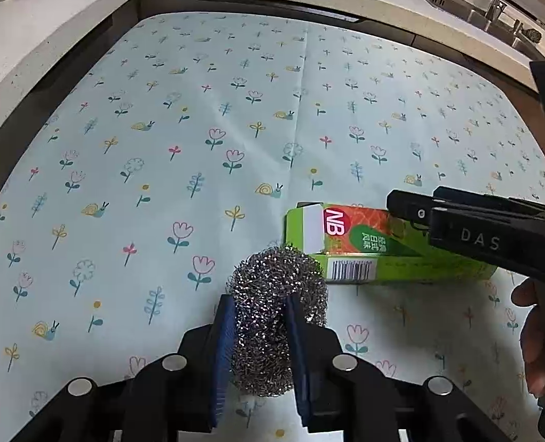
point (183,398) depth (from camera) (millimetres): 65
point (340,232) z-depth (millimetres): 201
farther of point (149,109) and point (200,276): point (149,109)
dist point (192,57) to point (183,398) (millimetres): 376
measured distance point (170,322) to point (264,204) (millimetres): 107
